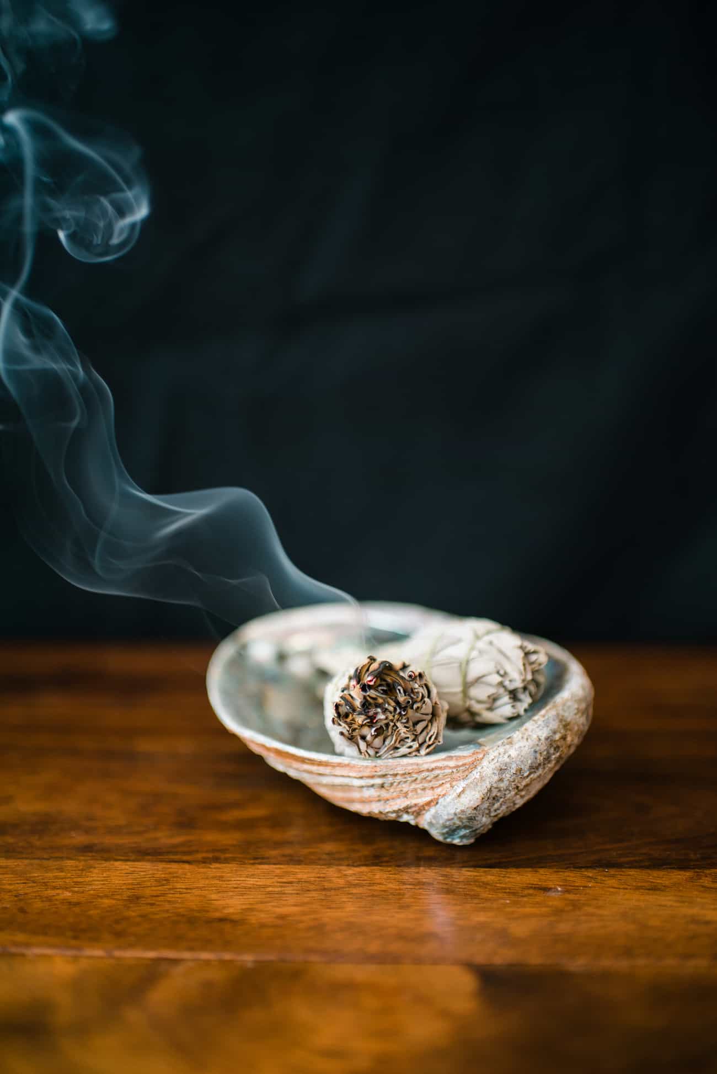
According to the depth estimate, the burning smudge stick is 14.7 inches from the camera.
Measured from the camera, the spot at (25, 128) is 20.9 inches away.
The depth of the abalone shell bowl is 14.7 inches.
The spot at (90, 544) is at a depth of 20.0 inches.
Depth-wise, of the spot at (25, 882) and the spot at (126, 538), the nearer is the spot at (25, 882).
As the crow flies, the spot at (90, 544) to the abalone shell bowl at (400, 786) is 7.7 inches.
